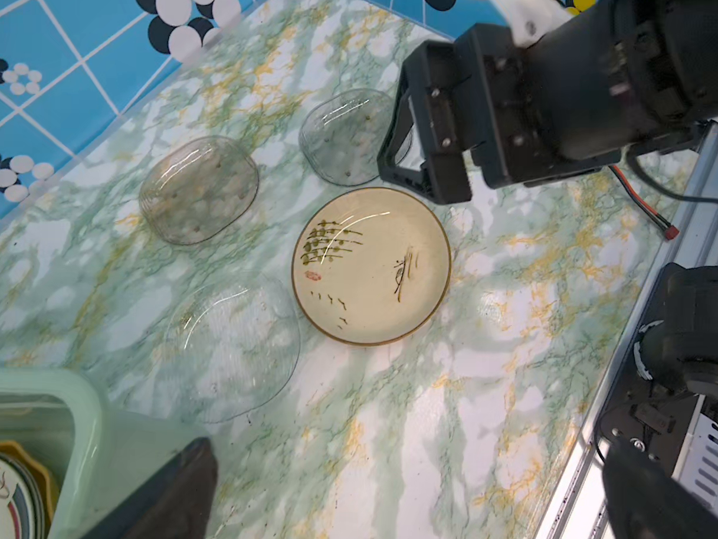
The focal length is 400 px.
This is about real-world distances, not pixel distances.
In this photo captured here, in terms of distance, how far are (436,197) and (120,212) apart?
1.684ft

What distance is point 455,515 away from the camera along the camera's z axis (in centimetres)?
37.7

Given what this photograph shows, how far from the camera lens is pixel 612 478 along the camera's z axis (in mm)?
89

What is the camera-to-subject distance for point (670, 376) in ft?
1.132

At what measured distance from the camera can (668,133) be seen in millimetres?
131

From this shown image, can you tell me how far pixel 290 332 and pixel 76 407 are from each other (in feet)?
0.728

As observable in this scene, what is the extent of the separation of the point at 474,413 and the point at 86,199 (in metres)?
0.557

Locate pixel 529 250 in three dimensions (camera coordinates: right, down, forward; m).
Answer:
(0.205, -0.023, 0.451)

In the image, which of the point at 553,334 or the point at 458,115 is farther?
the point at 553,334

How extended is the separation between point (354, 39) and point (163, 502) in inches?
25.76

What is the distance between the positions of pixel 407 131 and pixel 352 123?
1.247 feet

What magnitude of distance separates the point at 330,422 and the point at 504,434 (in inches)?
6.84

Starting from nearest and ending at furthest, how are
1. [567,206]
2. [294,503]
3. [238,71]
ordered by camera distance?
1. [294,503]
2. [567,206]
3. [238,71]

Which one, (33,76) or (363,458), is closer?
(363,458)

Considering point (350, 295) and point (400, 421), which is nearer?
point (400, 421)

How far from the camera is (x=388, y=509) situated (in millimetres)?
388

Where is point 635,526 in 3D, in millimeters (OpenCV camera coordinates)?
(58, 50, 81)

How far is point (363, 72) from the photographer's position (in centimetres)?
58.4

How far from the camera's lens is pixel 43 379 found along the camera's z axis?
269 millimetres

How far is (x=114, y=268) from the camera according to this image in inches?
20.59

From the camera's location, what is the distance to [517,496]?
37.3cm

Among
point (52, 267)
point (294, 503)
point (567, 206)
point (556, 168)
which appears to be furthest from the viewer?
point (52, 267)

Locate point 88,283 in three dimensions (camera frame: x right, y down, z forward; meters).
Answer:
(-0.323, 0.012, 0.522)
